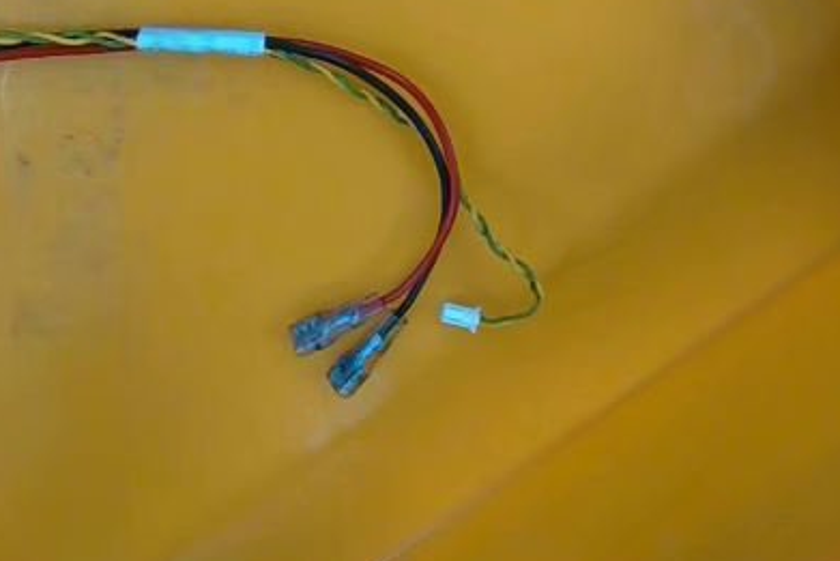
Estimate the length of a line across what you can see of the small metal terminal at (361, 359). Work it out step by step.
Physical size ≈ 2.3 cm
Opposite edges: (332, 389), (402, 319)
Apparent size = √((402 - 332)² + (389 - 319)²) = 99 px
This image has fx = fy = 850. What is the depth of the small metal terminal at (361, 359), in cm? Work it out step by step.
Distance = focal length · physical size / apparent size = 850 · 2.3 / 99 = 19.7 cm
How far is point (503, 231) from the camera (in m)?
0.186
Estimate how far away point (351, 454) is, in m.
0.206
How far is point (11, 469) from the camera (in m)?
0.200
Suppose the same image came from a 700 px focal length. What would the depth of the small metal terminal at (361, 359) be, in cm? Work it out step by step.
Distance = focal length · physical size / apparent size = 700 · 2.3 / 99 = 16.3 cm
